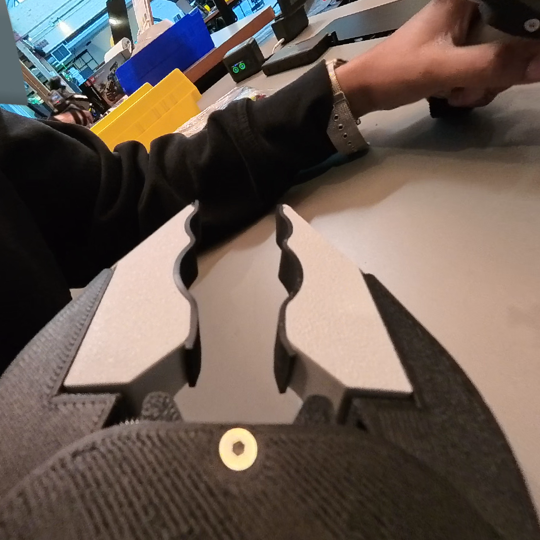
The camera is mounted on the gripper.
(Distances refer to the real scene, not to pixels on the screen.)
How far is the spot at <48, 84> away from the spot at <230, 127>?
Just about 540.3 centimeters.
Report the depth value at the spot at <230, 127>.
It's roughly 24.5 centimeters from the lens.
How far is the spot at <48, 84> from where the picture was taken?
It's about 383.5 centimeters away.
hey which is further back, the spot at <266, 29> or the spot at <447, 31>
The spot at <266, 29> sits farther back.
